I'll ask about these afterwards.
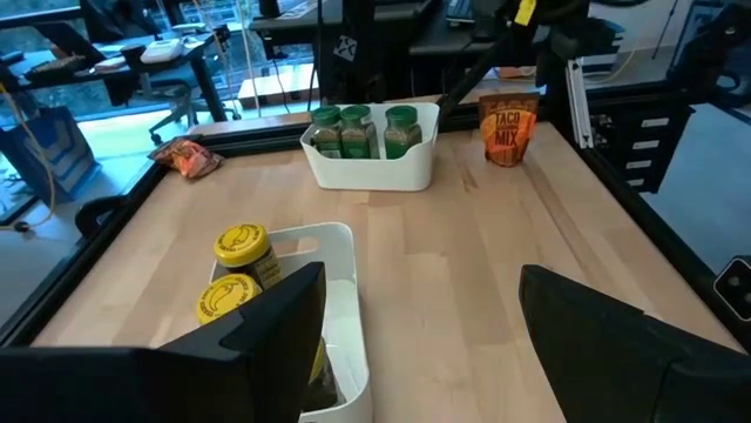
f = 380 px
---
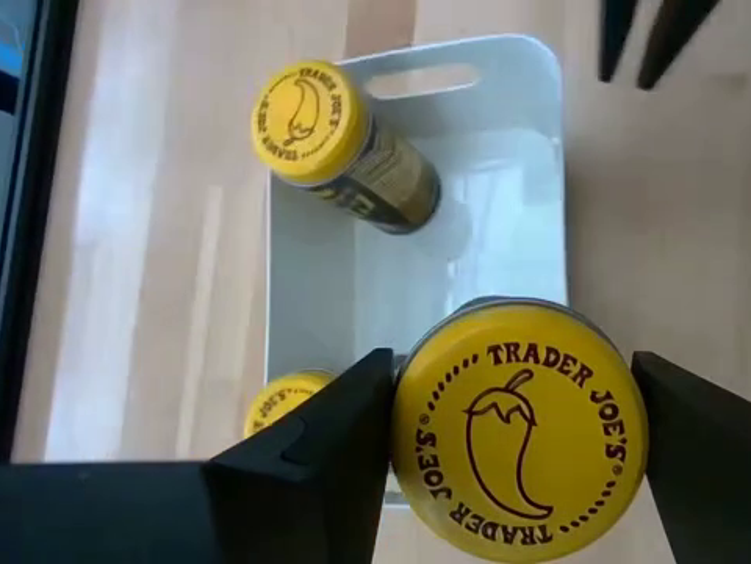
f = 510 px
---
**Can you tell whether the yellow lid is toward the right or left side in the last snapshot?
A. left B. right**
B.

